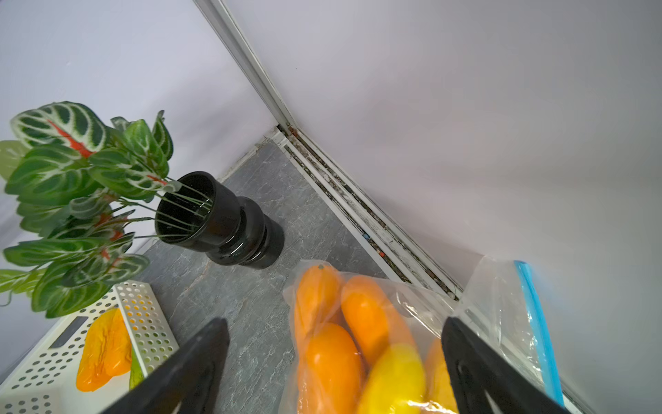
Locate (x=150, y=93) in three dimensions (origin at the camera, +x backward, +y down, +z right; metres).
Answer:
(-0.384, -0.167, -0.303)

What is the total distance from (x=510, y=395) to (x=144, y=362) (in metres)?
0.448

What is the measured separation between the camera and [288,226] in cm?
43.9

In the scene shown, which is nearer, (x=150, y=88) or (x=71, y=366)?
(x=150, y=88)

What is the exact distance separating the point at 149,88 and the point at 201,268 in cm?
30.9

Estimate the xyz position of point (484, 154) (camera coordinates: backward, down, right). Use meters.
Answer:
(-0.155, -0.030, 0.102)

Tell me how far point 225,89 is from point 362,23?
37.2cm

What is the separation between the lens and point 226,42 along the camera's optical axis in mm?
404

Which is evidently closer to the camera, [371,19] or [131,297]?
[371,19]

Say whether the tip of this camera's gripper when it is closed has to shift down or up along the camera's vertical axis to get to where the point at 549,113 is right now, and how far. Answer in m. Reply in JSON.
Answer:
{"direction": "up", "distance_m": 0.089}

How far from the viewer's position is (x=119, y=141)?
217 millimetres

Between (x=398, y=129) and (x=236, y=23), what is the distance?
1.185 ft

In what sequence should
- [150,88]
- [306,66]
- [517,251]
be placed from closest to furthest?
[517,251]
[306,66]
[150,88]

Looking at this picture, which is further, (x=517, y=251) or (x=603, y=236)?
(x=517, y=251)

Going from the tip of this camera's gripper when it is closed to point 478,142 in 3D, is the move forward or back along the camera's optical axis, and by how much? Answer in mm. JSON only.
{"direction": "forward", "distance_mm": 58}

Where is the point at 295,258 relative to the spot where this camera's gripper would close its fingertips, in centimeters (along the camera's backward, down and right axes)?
(-31.5, 4.3, -6.5)

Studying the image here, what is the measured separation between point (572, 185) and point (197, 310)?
523 millimetres

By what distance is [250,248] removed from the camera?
13.48 inches

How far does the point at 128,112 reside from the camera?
15.07 inches

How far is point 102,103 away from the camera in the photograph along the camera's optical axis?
35.7cm

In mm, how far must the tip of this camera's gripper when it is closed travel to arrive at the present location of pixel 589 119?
136

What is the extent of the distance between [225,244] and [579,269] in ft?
1.166

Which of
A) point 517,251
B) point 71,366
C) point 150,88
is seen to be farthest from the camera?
point 71,366

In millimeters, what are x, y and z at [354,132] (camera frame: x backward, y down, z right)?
(-306, -84, 30)

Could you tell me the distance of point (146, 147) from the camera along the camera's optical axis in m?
0.216

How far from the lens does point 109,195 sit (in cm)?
21.9

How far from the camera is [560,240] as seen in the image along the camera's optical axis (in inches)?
6.00
